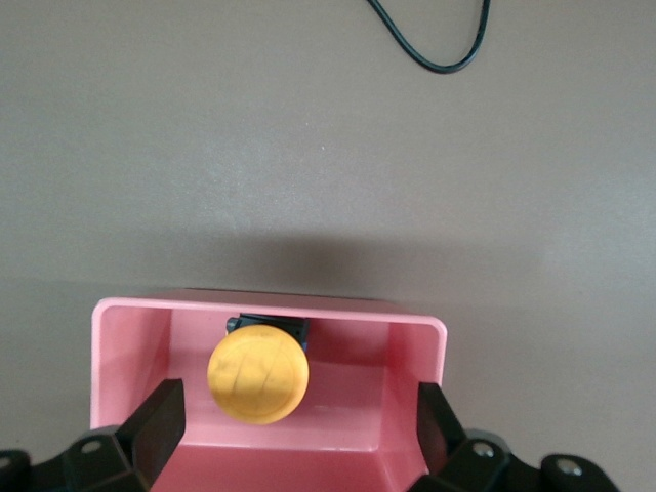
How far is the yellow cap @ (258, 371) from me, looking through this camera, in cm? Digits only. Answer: 15.0
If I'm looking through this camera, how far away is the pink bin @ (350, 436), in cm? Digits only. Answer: 23.9
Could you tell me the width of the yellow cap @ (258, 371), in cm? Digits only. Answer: 3.8
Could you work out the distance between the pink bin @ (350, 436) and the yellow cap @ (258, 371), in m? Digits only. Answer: 0.118
